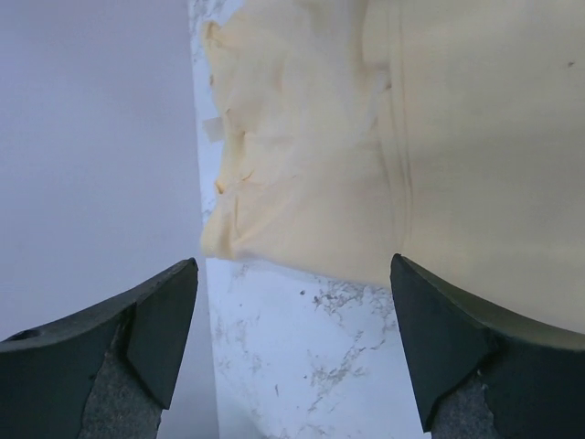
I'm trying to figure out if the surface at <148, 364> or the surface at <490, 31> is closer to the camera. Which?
The surface at <148, 364> is the nearer one.

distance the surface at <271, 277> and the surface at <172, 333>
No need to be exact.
That's roughly 25 cm.

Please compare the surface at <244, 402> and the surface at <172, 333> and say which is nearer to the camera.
Looks like the surface at <172, 333>.

